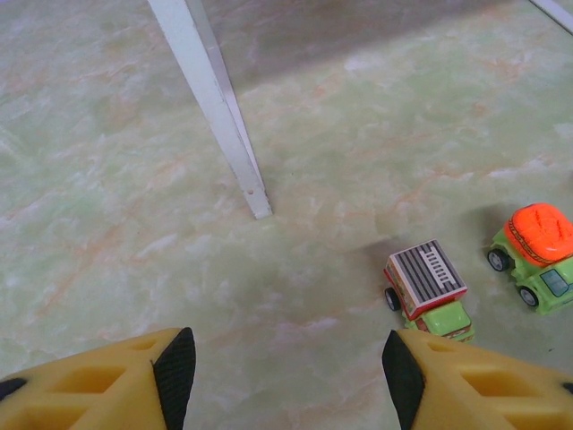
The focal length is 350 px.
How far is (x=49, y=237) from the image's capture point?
0.261 m

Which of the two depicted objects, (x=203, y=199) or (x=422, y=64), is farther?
(x=422, y=64)

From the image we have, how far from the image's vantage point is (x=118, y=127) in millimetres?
309

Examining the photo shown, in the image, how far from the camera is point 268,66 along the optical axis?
1.040 ft

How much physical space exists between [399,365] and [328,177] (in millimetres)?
174

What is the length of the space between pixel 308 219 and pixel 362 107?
107 mm

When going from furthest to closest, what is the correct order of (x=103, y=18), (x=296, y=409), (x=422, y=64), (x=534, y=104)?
(x=103, y=18) > (x=422, y=64) > (x=534, y=104) > (x=296, y=409)

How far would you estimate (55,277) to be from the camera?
0.243m

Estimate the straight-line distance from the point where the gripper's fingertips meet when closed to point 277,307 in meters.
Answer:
0.116

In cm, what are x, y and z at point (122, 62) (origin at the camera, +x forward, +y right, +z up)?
(35.7, -16.8, 15.6)

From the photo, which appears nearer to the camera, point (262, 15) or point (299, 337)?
point (299, 337)

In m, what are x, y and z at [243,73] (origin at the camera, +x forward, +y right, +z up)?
(0.318, -0.039, 0.128)

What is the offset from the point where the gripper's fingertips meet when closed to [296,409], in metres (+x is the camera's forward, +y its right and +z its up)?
(0.085, 0.004, -0.071)

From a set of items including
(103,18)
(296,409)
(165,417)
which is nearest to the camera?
(165,417)

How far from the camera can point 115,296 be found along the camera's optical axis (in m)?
0.228

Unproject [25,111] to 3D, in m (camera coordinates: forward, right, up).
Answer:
(0.342, -0.256, 0.101)

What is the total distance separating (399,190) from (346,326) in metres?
0.097

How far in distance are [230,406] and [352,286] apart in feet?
0.307

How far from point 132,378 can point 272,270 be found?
158 mm

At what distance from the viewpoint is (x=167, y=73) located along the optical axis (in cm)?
33.6

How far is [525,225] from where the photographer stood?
17.4cm

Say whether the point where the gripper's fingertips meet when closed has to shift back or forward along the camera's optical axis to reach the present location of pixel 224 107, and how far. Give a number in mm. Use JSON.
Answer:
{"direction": "forward", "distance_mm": 61}

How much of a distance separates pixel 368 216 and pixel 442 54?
0.167 metres

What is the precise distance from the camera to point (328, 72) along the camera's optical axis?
0.301 metres

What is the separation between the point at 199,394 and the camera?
0.191 metres

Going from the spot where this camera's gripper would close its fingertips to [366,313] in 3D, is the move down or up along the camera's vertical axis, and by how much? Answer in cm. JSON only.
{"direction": "down", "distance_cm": 2.6}

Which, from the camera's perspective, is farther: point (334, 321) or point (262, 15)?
point (262, 15)
